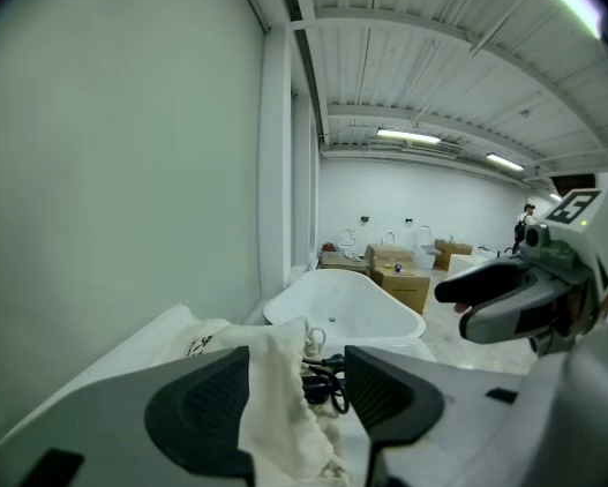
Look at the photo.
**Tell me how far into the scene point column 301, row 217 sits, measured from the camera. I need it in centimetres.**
Looks like 215.2 centimetres.

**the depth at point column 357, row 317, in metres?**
Depth: 1.396 metres.

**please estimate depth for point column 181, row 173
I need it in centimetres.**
Point column 181, row 173 sits about 47.4 centimetres away.

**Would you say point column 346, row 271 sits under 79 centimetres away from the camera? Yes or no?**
No

